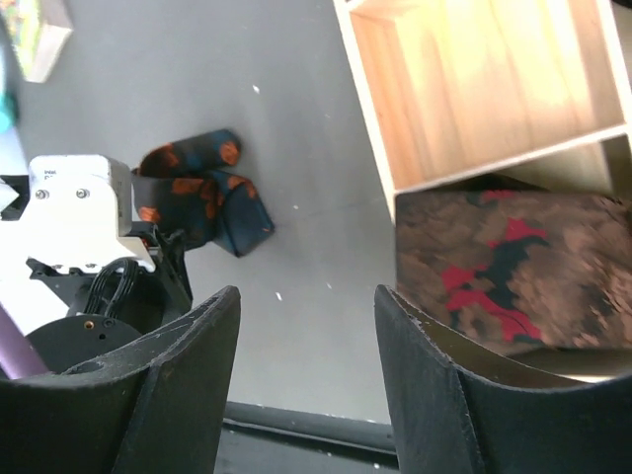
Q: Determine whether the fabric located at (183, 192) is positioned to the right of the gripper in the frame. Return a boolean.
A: false
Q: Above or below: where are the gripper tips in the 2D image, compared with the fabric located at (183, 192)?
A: below
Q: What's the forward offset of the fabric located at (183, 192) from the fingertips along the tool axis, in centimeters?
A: 16.3
